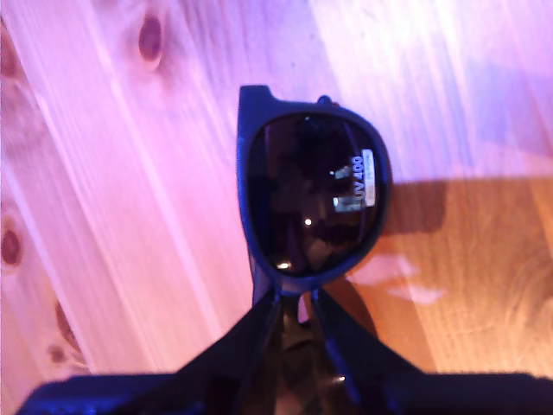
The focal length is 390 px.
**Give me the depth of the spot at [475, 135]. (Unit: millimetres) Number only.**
119

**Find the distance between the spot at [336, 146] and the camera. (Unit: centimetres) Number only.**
12.2

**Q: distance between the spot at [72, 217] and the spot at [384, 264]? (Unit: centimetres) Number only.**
15.7

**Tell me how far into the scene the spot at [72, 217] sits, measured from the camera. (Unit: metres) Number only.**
0.201

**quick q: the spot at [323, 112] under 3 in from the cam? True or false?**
False.

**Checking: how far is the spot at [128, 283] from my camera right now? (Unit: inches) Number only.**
7.7

